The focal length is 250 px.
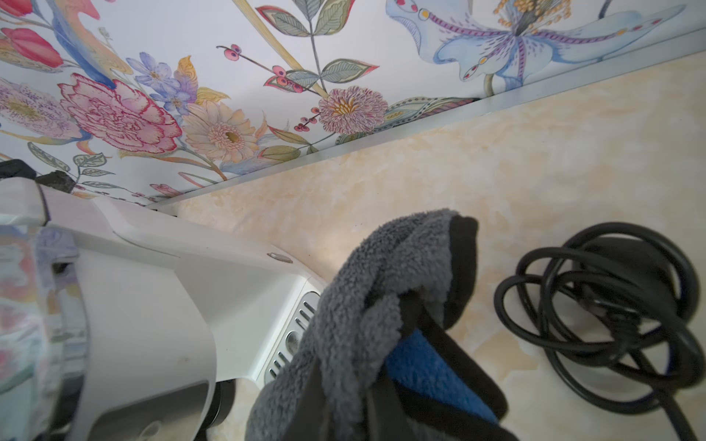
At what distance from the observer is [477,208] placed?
0.774 ft

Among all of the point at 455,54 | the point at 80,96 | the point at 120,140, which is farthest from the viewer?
the point at 120,140

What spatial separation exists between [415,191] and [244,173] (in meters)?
0.323

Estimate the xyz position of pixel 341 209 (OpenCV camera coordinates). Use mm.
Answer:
(-4, -3, 308)

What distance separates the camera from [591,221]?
7.66 inches

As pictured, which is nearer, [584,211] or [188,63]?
[584,211]

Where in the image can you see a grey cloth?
(354, 305)

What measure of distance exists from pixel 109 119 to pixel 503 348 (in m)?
0.515

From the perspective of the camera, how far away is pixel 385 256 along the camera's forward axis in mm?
84

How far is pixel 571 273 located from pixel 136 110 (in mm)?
475

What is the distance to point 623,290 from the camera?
0.145 metres

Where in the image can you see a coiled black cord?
[610,325]

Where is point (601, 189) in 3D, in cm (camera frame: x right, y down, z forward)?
(20.6, -1.7, 19.8)

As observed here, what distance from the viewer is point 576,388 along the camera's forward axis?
0.161 metres

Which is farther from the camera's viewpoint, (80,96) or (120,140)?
(120,140)

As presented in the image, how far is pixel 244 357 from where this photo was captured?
10.03 inches

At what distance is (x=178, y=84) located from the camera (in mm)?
283

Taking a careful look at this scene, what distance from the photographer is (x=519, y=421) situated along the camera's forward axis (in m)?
0.178

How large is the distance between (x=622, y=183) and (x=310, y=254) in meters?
0.293
